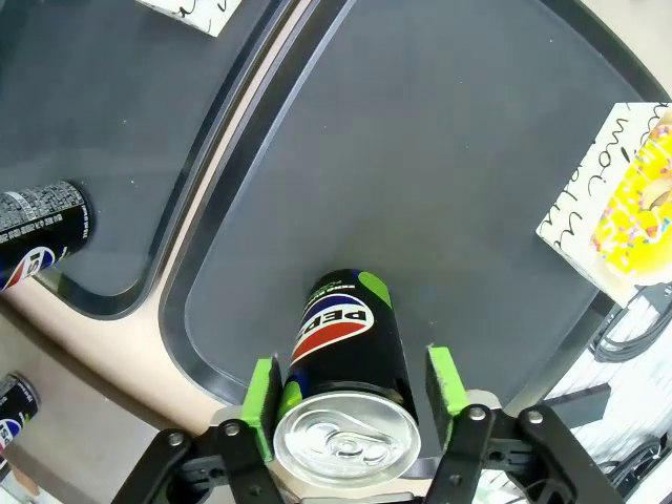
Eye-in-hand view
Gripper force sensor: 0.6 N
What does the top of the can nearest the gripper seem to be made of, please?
The top of the can seems to be made of shiny metal.

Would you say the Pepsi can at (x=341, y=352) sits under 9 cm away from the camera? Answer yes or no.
No

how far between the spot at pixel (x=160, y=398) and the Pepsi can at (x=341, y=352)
roughly 21.0 cm

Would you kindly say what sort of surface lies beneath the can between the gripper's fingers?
A dark grey tray with a raised rim lies beneath the can.

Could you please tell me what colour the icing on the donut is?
The icing on the donut is yellow.

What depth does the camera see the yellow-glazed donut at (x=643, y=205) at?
The yellow-glazed donut at (x=643, y=205) sits about 14.4 cm away.

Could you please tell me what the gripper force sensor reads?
The gripper force sensor reads 0.6 N.

